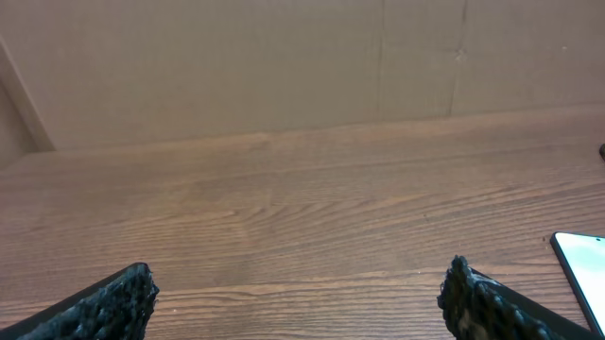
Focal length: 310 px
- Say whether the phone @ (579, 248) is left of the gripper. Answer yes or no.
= No
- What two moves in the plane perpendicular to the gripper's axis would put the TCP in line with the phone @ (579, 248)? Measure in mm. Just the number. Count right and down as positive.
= (263, 121)
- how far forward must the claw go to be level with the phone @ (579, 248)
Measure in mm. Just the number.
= 157
